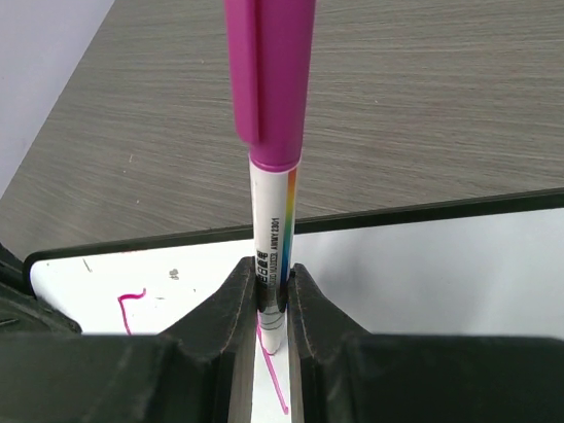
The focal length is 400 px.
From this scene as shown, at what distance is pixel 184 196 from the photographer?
41.5cm

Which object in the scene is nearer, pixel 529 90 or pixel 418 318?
pixel 418 318

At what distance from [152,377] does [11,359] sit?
0.038 feet

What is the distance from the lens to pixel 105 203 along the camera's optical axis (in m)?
0.472

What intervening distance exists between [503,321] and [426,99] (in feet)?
0.758

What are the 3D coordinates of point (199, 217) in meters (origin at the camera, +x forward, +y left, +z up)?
(0.394, 0.081, -0.006)

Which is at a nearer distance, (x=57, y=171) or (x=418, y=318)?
(x=418, y=318)

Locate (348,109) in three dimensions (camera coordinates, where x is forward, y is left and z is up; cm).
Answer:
(36.1, -5.9, 9.0)

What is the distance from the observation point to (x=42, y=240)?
502mm

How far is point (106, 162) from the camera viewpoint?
50.3 centimetres

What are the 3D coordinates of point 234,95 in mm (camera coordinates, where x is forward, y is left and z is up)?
(72, 9, 21)

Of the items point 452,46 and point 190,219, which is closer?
point 452,46

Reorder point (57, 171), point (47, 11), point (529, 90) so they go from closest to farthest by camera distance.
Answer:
1. point (529, 90)
2. point (57, 171)
3. point (47, 11)

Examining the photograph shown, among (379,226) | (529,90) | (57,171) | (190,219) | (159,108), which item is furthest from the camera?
(57,171)

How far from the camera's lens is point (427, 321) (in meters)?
0.152

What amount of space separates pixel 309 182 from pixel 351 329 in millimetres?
269

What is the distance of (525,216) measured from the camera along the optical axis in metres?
0.129

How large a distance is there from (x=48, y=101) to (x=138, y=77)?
221mm

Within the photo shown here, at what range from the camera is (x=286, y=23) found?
0.060m

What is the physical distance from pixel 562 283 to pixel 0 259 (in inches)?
11.62

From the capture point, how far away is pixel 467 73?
320 mm

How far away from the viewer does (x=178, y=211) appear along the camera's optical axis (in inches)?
16.15

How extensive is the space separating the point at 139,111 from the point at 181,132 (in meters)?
0.094
